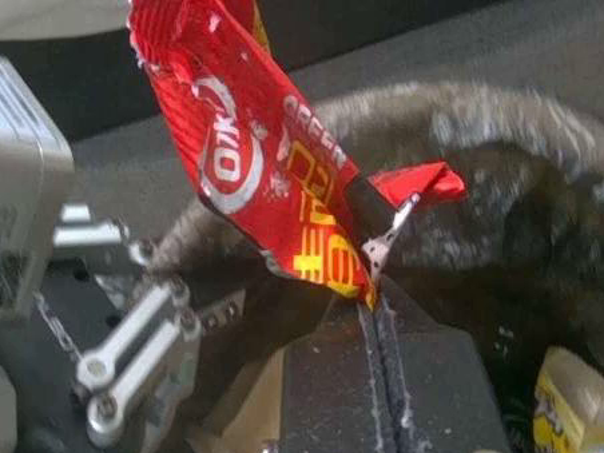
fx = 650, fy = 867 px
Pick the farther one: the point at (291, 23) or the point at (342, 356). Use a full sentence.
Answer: Comparing the point at (291, 23) with the point at (342, 356), the object at greater depth is the point at (291, 23).
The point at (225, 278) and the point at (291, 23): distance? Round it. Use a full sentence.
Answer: Measured point to point, the point at (225, 278) and the point at (291, 23) are 11 inches apart.
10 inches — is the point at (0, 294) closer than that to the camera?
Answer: Yes
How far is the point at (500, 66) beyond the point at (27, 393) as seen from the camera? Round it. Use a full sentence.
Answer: The distance from the camera to the point at (500, 66) exceeds that to the point at (27, 393) by 15 inches.
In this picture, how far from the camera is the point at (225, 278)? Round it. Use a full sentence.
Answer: The z-distance from the camera to the point at (225, 278) is 11 inches.
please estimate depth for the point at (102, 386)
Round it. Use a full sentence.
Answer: The range from the camera to the point at (102, 386) is 8 inches.
